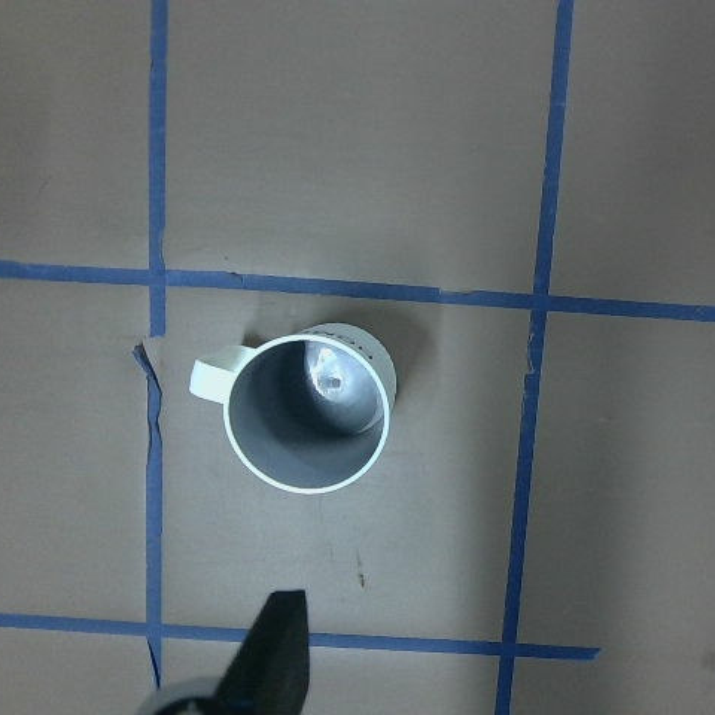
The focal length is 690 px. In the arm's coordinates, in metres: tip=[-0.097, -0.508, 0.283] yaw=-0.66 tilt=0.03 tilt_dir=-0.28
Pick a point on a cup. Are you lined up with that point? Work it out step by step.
Cup: at (304, 398)
Where the gripper would land: (469, 404)
Offset right in the image ≈ -0.107 m
Offset up in the image ≈ 0.007 m
Image right, in the arm's axes = (cos(yaw), sin(yaw)) = (cos(-0.66), sin(-0.66)) = (0.790, -0.613)
Image up, in the arm's axes = (-sin(yaw), cos(yaw)) = (0.613, 0.790)
Move = offset right * image right + offset up * image up = -0.107 * (0.790, -0.613) + 0.007 * (0.613, 0.790) = (-0.080, 0.071) m
New position = tip + move = (-0.097, -0.508) + (-0.080, 0.071) = (-0.177, -0.437) m
Distance to move = sqrt((-0.080)^2 + 0.071^2) = 0.107 m
Lined up (within 0.02 m)? 0.107 >= 0.02, so no
